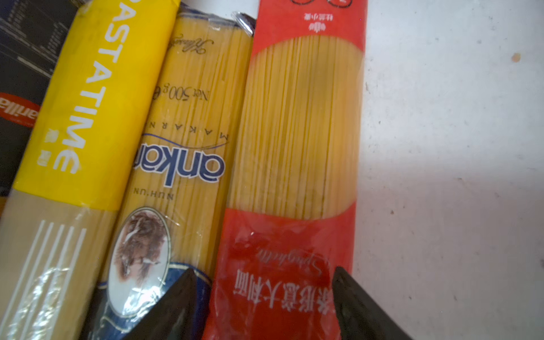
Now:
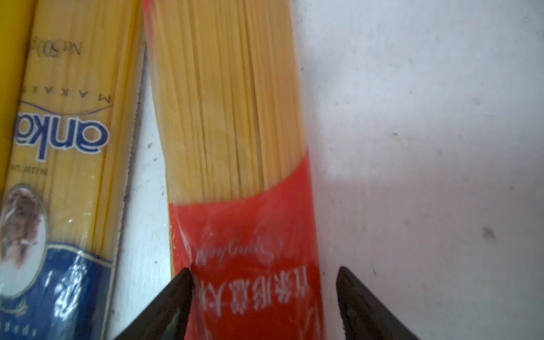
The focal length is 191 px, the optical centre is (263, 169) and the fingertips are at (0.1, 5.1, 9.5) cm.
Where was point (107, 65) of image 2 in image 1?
[227, 110]
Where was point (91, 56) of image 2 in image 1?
[214, 101]
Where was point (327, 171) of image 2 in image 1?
[405, 206]
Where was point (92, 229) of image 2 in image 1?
[206, 252]
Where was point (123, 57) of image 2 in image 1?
[240, 104]
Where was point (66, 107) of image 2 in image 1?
[192, 142]
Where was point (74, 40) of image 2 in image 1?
[203, 88]
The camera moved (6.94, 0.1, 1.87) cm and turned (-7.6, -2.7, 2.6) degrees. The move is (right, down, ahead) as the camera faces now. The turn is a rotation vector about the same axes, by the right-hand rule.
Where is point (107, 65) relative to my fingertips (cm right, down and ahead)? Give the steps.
In image 1: (227, 110)
Lens distortion: small
With the camera's turn undone = (227, 110) rotated by (7.6, 2.7, -2.6) degrees = (231, 83)
Parallax in x = 231 − 107 = 124 px
Pixels from centre = 231 − 263 = -32 px
Depth = (focal length × move right − pixels from centre × move ahead) / parallax = (191 × 6.94 − (-32) × 1.87) / 124 = (1325.54 − (-59.84)) / 124 = 1385.38 / 124 = 11.2 cm
Right of the camera ≈ -9.2 cm
Down from the camera ≈ -5.7 cm
Offset = (right, down, depth) − fingertips = (-9.2, -5.7, 11.2) − (0.1, 5.1, 9.5) = (-9.3, -10.8, 1.7) cm
Would the fingertips close on that exact spot? no
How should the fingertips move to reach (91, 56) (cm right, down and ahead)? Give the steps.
In image 1: (214, 101)
Lens distortion: small
With the camera's turn undone = (214, 101) rotated by (7.6, 2.7, -2.6) degrees = (217, 74)
Parallax in x = 217 − 91 = 126 px
Pixels from centre = 217 − 263 = -46 px
Depth = (focal length × move right − pixels from centre × move ahead) / parallax = (191 × 6.94 − (-46) × 1.87) / 126 = (1325.54 − (-86.02)) / 126 = 1411.56 / 126 = 11.2 cm
Right of the camera ≈ -10.1 cm
Down from the camera ≈ -6.2 cm
Offset = (right, down, depth) − fingertips = (-10.1, -6.2, 11.2) − (0.1, 5.1, 9.5) = (-10.2, -11.3, 1.7) cm
Would the fingertips close on that exact spot? no
